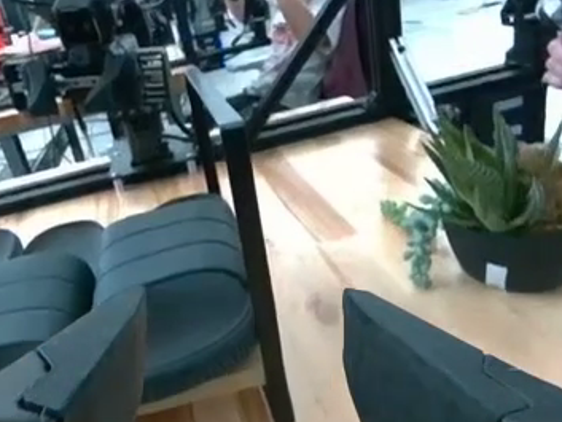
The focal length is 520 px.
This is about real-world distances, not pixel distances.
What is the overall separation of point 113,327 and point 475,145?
1.036 ft

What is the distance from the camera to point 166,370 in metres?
0.235

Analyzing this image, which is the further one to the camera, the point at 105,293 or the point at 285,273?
the point at 285,273

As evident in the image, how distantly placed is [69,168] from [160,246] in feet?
1.963

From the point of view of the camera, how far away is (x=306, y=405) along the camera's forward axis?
0.315 metres

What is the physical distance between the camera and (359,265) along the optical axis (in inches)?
17.73

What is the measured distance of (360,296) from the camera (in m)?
0.100

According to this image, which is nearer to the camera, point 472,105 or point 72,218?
point 72,218

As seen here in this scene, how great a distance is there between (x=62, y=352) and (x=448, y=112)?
0.825 m

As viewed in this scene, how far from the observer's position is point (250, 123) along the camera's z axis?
75.8cm

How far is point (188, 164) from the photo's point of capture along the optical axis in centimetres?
74.0

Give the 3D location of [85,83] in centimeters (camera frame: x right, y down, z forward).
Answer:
(-21.2, -13.9, 53.8)

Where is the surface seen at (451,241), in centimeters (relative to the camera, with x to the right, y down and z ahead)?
(12.2, 2.2, 39.6)

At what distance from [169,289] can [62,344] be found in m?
0.201

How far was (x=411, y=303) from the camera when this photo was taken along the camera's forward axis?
0.392m

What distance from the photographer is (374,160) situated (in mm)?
661

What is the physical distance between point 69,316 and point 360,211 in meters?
0.341

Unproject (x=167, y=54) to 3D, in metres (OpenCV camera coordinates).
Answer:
(-0.122, -0.168, 0.547)

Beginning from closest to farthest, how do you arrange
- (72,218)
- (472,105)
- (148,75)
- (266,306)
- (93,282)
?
(266,306)
(93,282)
(148,75)
(72,218)
(472,105)

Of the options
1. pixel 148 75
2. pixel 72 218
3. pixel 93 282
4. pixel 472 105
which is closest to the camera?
pixel 93 282

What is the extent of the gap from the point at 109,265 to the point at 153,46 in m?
0.342

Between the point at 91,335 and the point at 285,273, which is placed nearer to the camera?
the point at 91,335

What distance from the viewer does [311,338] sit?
37.1 centimetres
